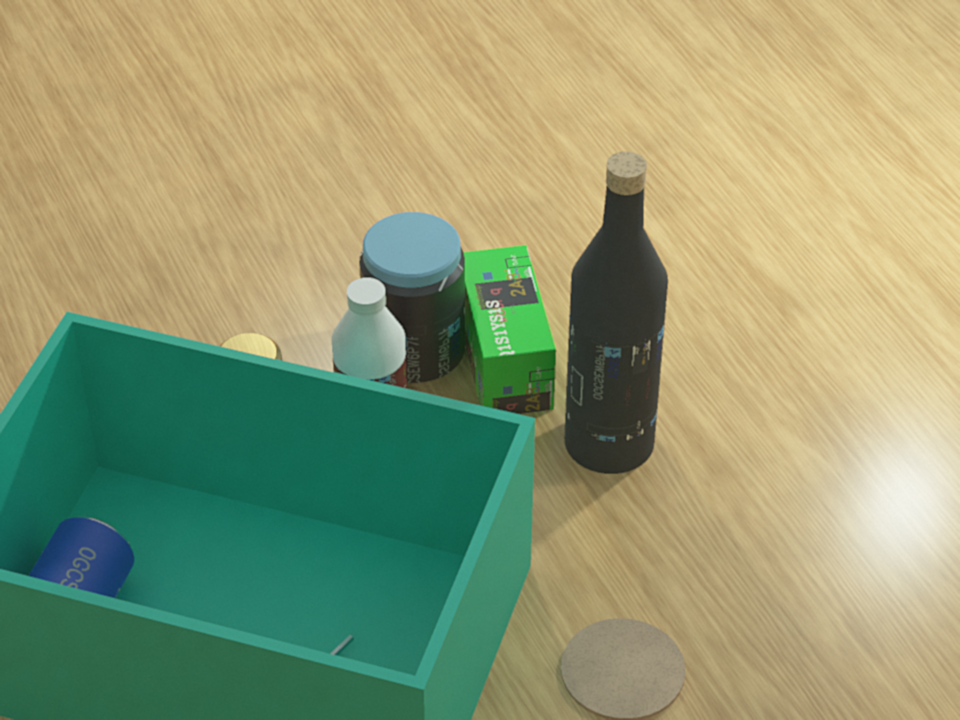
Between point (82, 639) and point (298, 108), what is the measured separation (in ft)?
2.525

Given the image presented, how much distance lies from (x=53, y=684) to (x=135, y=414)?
0.838ft

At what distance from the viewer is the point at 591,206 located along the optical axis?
2.069m

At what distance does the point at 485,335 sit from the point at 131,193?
1.416 feet

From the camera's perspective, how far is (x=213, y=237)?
6.685 ft

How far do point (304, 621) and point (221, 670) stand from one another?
198 mm

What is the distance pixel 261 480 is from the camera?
177.7 cm

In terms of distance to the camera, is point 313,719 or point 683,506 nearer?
point 313,719

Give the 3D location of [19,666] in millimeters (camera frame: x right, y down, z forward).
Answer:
(-333, 222, 1600)

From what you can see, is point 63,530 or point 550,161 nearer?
point 63,530

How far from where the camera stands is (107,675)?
1.573 m

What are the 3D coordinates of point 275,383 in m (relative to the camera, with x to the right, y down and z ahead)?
(-0.156, 0.018, 1.690)

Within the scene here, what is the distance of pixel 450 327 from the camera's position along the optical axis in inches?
73.59

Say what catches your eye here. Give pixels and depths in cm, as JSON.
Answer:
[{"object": "bottle", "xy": [616, 332], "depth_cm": 171.5}, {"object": "jar", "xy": [421, 288], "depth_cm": 182.5}]

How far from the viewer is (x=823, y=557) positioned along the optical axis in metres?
1.768

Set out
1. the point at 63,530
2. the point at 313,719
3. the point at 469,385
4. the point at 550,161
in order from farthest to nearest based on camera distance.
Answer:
the point at 550,161
the point at 469,385
the point at 63,530
the point at 313,719

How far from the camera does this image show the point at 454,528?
174.4 cm

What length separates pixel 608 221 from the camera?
167.2cm
